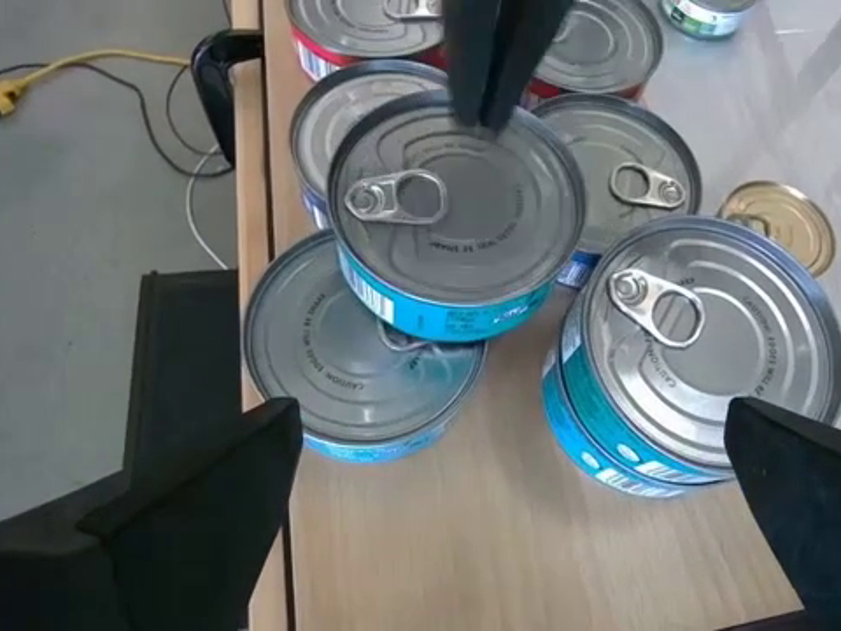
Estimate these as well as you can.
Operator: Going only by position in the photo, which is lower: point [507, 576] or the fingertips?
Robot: point [507, 576]
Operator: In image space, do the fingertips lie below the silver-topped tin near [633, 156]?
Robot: yes
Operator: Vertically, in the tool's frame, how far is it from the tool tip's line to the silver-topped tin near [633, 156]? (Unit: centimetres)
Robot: up 3.9 centimetres
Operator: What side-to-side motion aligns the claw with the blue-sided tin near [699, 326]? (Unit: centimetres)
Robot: right 6.3 centimetres
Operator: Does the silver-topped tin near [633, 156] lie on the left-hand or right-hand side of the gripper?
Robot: right
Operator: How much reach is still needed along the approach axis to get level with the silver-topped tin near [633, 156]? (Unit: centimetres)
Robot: 15.9 centimetres
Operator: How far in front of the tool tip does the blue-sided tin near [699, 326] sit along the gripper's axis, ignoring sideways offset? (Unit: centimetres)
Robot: 7.0 centimetres
